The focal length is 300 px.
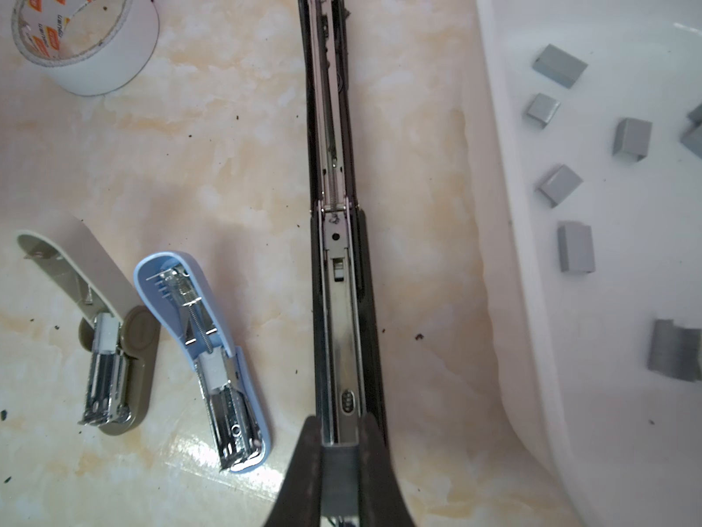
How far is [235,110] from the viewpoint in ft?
0.633

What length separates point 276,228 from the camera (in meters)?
0.176

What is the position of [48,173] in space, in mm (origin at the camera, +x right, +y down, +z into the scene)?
(-211, -59, 195)

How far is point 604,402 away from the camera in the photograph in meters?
0.146

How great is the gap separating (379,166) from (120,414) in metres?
0.192

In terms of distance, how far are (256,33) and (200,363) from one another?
20.6 cm

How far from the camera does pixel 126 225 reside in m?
0.184

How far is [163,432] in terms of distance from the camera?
0.523 feet

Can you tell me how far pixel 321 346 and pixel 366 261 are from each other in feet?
0.142

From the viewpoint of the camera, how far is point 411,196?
174 mm

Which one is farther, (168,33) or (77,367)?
(168,33)

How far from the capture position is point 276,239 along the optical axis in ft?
0.574

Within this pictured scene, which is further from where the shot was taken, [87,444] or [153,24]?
[153,24]

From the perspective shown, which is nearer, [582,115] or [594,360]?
[594,360]

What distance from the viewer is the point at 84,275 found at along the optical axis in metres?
0.127

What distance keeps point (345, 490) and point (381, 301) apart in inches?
3.87

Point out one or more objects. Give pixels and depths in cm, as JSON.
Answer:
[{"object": "dark grey staple strip", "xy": [339, 474], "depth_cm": 7.5}]

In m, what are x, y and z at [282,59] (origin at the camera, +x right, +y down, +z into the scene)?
(-0.047, -0.128, 0.197)
